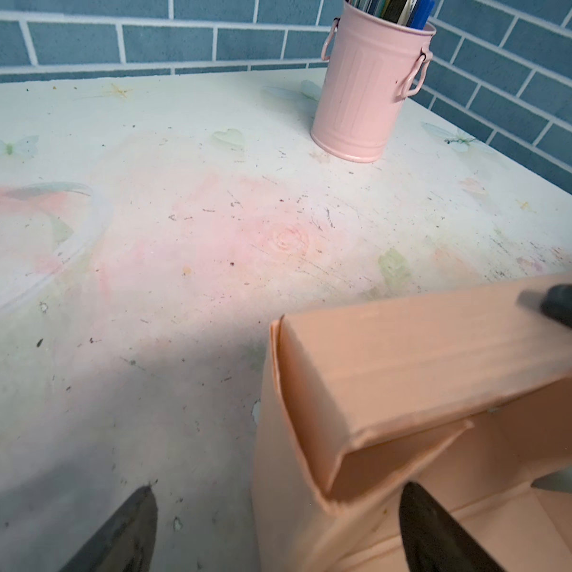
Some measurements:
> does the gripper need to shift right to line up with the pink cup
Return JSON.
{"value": true}
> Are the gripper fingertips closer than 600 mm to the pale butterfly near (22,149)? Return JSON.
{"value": true}
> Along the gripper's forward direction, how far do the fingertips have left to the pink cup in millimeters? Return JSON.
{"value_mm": 312}
